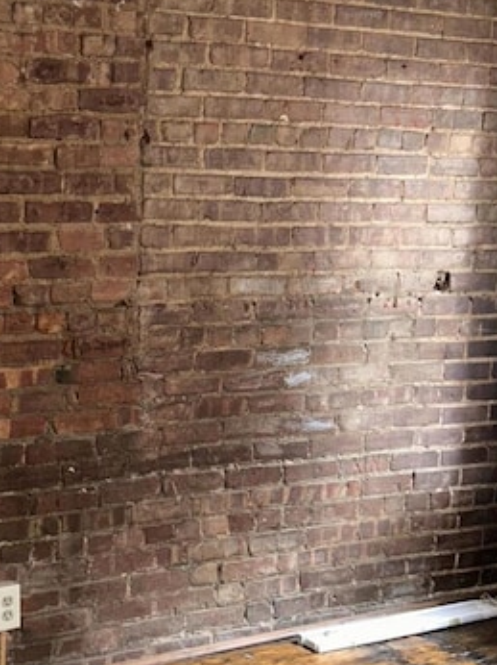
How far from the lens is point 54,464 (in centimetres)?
334

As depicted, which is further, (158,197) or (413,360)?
(413,360)

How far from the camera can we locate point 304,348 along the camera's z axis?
3.79m

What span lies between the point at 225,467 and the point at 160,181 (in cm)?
91

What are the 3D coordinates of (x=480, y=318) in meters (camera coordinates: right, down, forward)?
(0.79, -0.05, 4.19)

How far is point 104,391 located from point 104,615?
0.67 metres

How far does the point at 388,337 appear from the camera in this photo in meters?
3.98

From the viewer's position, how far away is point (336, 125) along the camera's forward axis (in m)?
3.77

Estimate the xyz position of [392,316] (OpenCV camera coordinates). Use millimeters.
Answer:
(468, -55, 3980)

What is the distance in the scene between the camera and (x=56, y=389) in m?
3.32

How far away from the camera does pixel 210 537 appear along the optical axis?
3678mm

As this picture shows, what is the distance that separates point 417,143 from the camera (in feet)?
13.0

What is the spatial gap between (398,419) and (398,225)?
64 centimetres

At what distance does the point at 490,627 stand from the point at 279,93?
1878 millimetres

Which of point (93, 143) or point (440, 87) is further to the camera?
point (440, 87)

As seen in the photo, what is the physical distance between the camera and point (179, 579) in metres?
3.63

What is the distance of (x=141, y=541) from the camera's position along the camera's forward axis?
3.53m

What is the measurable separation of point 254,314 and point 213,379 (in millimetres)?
239

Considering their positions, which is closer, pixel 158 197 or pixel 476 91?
pixel 158 197

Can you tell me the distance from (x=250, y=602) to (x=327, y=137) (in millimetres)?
1479

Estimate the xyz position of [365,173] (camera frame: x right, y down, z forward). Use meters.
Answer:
(0.37, -0.51, 3.85)
